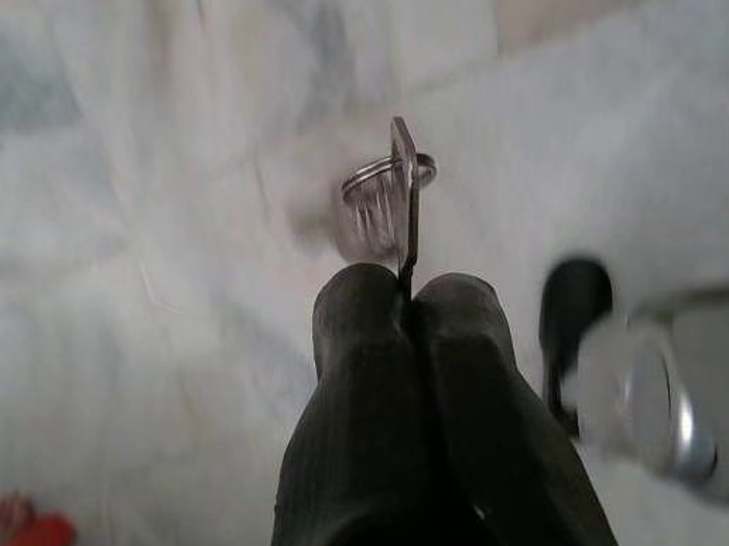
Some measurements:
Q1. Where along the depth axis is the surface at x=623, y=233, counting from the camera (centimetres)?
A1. ~61.0cm

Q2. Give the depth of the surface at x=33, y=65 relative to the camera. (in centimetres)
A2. ~77.2cm

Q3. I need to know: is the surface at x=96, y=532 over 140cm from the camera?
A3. no

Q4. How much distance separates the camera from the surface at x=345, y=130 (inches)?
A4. ~26.3in

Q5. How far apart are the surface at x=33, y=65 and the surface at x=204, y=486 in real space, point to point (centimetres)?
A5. ~61.1cm

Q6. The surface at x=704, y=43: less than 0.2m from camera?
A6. no

